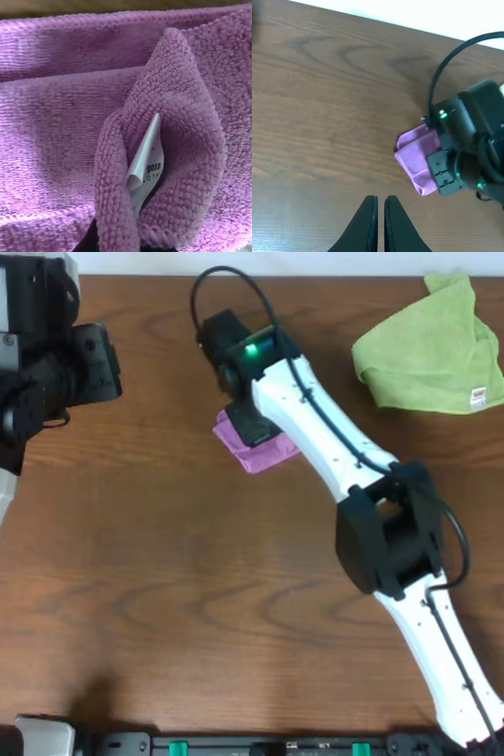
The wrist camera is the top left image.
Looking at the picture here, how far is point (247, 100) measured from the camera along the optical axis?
99mm

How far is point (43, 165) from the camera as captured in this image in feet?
0.335

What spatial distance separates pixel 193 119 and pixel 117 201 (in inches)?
1.58

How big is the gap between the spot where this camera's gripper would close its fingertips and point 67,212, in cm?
3.4

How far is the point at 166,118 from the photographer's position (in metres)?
0.083

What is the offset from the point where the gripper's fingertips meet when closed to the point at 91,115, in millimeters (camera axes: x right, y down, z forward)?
(-13, -39, 5)

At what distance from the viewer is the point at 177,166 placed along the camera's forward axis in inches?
3.25

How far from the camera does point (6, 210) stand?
0.344 ft

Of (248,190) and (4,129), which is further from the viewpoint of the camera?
(248,190)

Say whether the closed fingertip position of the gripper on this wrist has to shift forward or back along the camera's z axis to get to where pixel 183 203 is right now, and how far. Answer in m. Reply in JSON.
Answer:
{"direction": "back", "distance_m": 0.022}

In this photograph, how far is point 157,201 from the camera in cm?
7.5

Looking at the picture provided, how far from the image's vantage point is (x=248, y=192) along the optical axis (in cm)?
11.8

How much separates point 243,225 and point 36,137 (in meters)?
0.117

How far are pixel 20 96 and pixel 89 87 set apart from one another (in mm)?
28

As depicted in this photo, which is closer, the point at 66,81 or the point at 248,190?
the point at 66,81

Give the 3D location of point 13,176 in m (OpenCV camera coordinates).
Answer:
(-0.050, 0.023, 0.100)

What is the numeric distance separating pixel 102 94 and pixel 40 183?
51 mm

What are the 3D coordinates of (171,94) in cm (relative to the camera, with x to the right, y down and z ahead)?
(1.7, -1.2, 8.4)

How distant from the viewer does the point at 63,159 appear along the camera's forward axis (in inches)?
4.07

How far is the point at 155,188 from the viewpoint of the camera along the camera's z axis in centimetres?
8.1

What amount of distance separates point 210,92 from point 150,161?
43 mm

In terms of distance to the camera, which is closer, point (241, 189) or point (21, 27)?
point (21, 27)

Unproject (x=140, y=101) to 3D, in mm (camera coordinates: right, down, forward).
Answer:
(5, -9, 85)

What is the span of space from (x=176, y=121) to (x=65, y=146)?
0.050 meters

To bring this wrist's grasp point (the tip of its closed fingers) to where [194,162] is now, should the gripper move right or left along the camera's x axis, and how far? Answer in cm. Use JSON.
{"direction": "right", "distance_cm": 2.7}
